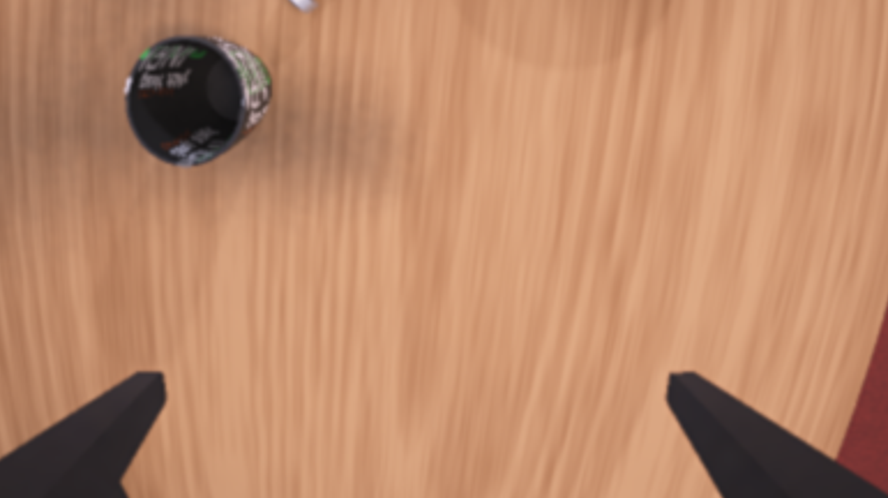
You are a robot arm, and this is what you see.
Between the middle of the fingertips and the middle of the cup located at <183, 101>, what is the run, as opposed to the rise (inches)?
roughly 4.4 inches
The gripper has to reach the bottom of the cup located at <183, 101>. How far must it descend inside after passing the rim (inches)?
roughly 2.8 inches
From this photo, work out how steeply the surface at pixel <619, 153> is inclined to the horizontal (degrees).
roughly 0°
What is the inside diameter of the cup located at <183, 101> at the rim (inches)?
roughly 1.9 inches
